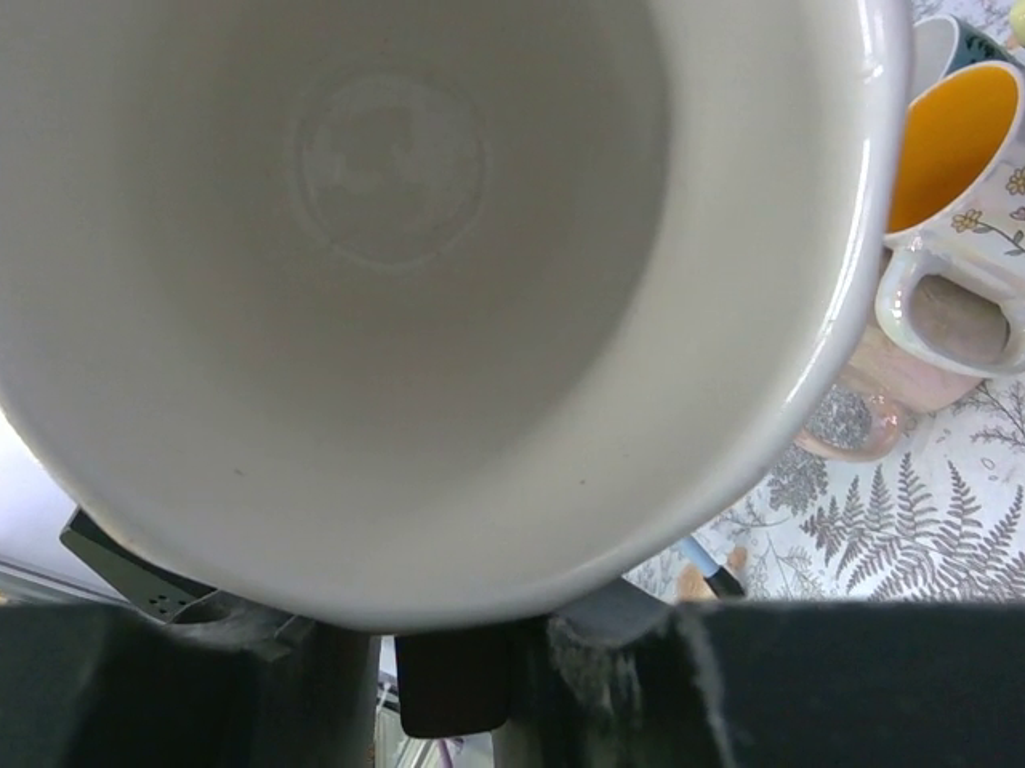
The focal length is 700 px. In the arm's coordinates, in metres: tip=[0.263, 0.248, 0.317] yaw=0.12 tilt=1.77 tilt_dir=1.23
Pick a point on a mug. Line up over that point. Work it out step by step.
Mug: pixel (998, 228)
Spot straight below the gripper: right of the image
Gap right in the image ≈ 0.126 m (measured in the arm's xy plane; from this camera angle, the point appears left of the landing spot)
Gap up in the image ≈ 0.175 m
Image right, in the arm's axes = (cos(yaw), sin(yaw)) = (cos(0.12), sin(0.12)) = (0.993, 0.120)
Image up, in the arm's axes = (-sin(yaw), cos(yaw)) = (-0.120, 0.993)
Move = gap right * image right + gap up * image up = 0.126 * (0.993, 0.120) + 0.175 * (-0.120, 0.993) = (0.104, 0.189) m
New position = tip + move = (0.263, 0.248) + (0.104, 0.189) = (0.367, 0.437) m
Distance to move = sqrt(0.104^2 + 0.189^2) = 0.216 m
Already lined up (within 0.02 m)? 0.216 >= 0.02, so no
